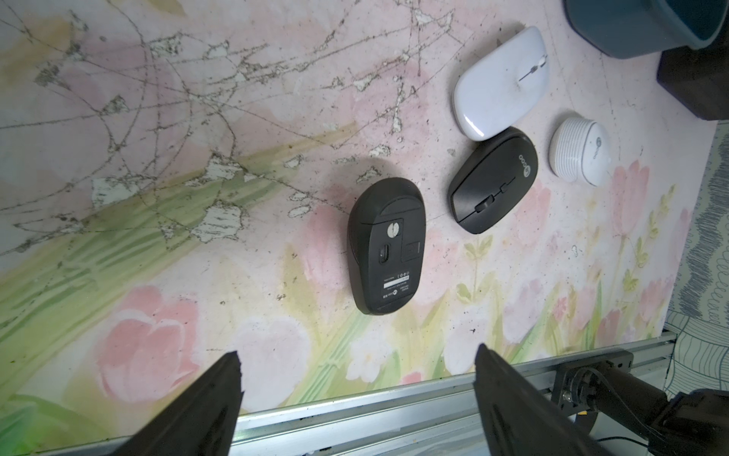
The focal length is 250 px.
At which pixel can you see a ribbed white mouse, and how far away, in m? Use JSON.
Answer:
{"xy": [580, 152], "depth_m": 0.250}

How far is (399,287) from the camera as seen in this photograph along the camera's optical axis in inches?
7.40

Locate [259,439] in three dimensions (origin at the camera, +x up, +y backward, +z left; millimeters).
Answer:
(-149, -187, 72)

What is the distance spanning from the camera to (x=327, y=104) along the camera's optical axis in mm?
173

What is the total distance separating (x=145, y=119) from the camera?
135 mm

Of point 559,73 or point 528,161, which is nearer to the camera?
point 528,161

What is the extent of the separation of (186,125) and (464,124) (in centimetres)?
19.5

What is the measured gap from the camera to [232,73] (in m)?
0.148

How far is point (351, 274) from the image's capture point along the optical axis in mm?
184

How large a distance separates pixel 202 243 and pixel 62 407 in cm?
10.7

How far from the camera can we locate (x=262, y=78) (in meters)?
0.155

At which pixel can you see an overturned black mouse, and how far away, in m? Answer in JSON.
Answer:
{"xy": [384, 244], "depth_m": 0.169}

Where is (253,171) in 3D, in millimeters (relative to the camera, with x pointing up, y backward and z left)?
(29, -160, 66)

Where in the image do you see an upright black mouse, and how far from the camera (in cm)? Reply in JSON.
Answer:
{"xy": [493, 181], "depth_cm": 20.8}

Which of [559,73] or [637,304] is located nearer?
[559,73]

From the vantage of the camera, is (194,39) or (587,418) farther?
(587,418)

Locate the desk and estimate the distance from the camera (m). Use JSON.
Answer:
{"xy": [158, 119], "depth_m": 0.138}

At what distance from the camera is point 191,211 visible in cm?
15.0

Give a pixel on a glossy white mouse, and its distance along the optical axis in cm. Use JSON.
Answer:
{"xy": [499, 85], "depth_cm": 20.0}

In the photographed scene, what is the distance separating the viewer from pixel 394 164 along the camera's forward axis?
0.655 feet

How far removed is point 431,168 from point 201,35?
0.569ft

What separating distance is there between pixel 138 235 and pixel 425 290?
0.210 meters
